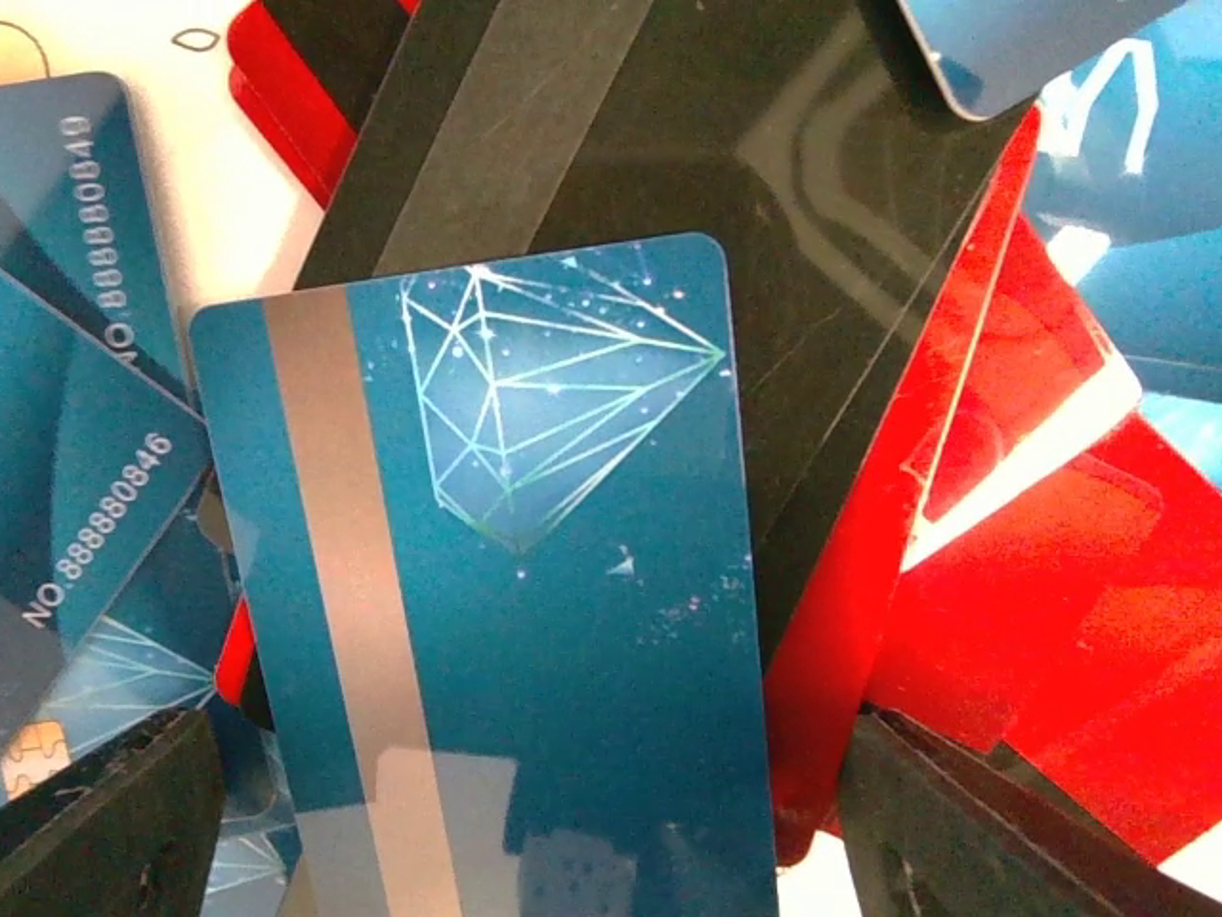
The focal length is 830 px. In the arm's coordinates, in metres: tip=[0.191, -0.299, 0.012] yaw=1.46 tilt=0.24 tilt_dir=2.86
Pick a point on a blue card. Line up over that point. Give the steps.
Blue card: pixel (543, 554)
Going straight down, the gripper lands at: (533, 755)
Gap right in the image ≈ 0.001 m
Gap up in the image ≈ 0.027 m
Image right, in the arm's axes = (cos(yaw), sin(yaw)) = (cos(1.46), sin(1.46)) = (0.111, 0.994)
Image up, in the arm's axes = (-sin(yaw), cos(yaw)) = (-0.994, 0.111)
Move = gap right × image right + gap up × image up = 0.001 × (0.111, 0.994) + 0.027 × (-0.994, 0.111) = (-0.027, 0.004) m
Target = tip + move = (0.191, -0.299) + (-0.027, 0.004) = (0.164, -0.295) m
Length of the move = √((-0.027)² + 0.004²) = 0.027 m
Lined up to begin with (within 0.02 m)? 0.027 ≥ 0.02, so no
